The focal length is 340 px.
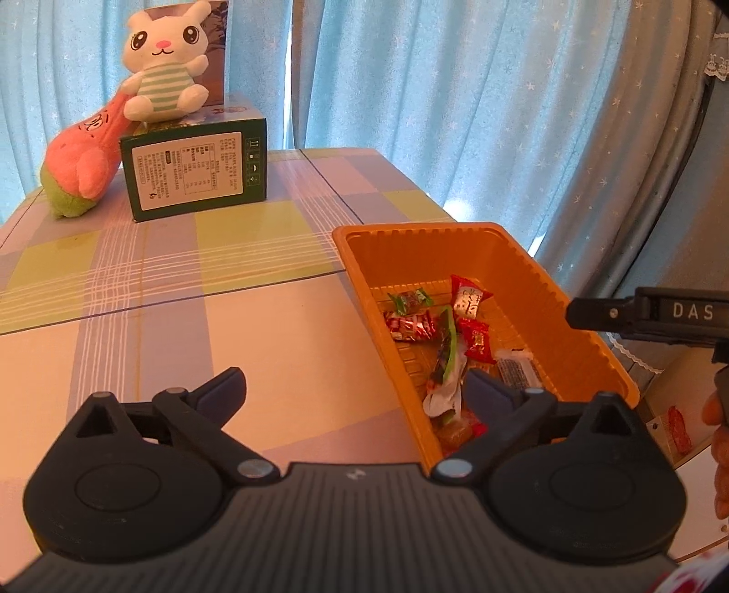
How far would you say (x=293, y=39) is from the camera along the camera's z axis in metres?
0.535

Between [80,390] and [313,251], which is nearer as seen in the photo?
[80,390]

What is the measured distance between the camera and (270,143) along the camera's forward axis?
0.677m

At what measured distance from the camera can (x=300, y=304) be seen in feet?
1.121

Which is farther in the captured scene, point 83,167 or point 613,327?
point 83,167

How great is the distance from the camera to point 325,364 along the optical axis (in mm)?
293

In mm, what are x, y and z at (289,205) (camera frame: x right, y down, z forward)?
(-97, -122, 486)

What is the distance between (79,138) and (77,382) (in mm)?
384

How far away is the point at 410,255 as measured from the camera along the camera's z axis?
368 mm

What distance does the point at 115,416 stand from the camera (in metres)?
0.069

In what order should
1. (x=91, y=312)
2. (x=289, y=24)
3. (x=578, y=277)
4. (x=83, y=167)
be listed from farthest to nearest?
(x=578, y=277)
(x=289, y=24)
(x=83, y=167)
(x=91, y=312)

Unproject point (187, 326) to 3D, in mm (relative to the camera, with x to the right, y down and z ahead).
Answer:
(-161, 36, 299)

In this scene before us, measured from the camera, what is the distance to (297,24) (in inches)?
20.27

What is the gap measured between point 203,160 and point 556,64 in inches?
33.30

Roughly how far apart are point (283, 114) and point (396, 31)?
0.309 meters

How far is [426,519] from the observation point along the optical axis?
0.151ft

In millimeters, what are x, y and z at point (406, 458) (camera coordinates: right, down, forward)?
(40, 129, 237)

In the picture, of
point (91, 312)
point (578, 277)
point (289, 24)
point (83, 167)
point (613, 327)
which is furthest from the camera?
point (578, 277)

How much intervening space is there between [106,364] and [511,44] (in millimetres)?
972

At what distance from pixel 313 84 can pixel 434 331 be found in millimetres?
601

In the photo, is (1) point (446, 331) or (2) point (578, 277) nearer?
(1) point (446, 331)

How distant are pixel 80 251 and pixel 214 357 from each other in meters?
0.277

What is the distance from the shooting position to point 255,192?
0.469 metres
